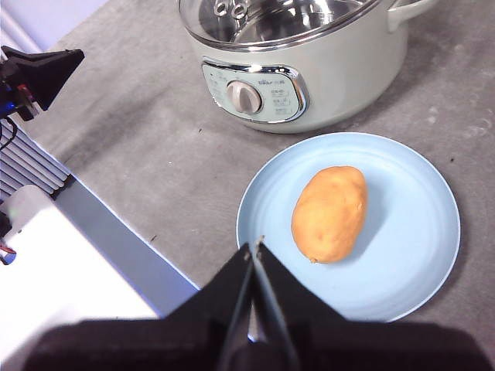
With the gripper opened to 130 mm, will the potato at (329, 214) fit between the fingers?
Answer:
Yes.
depth from camera for the potato at (329, 214)
Use millimeters. A rough figure will do.
Answer:
293 mm.
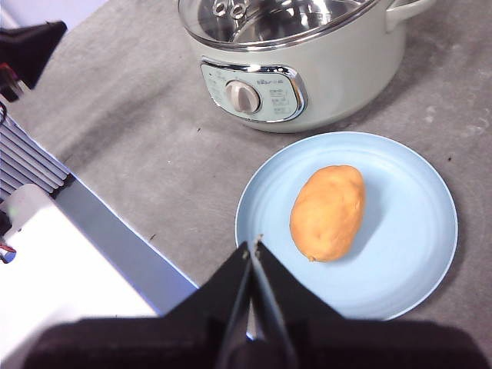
depth from camera for the potato at (327, 213)
Use millimeters. A rough figure will do.
Answer:
294 mm.
